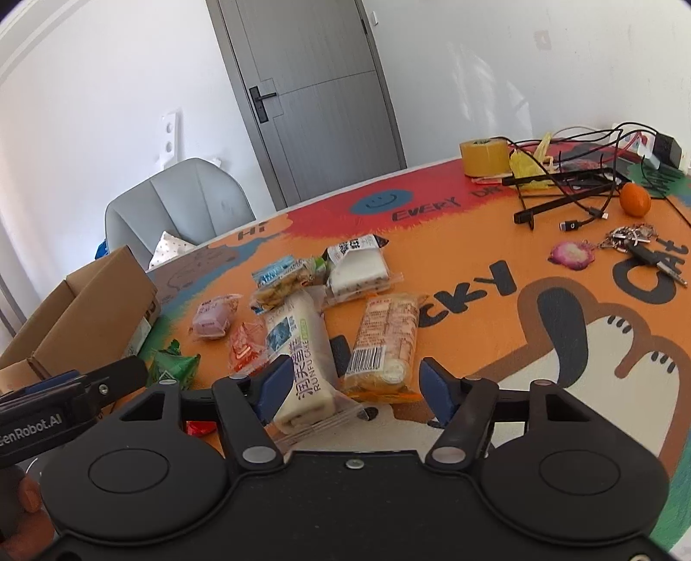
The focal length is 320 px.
From the viewpoint of this photo, the long white cake packet near (302, 358) is 7.4 in away.
From the viewpoint of this photo, pixel (259, 243) is 18.0 in away.
From the viewpoint of this photo, the purple packet near (214, 319) is 10.7 in away.
From the viewpoint of this photo, the white sandwich packet near (356, 268) is 10.9 in away.
From the viewpoint of this photo, pixel (186, 40) is 49.8 in away.
From the viewpoint of this photo, pixel (234, 380) is 3.6 in away.
As for pixel (385, 215) and pixel (454, 396), the farther away is pixel (385, 215).
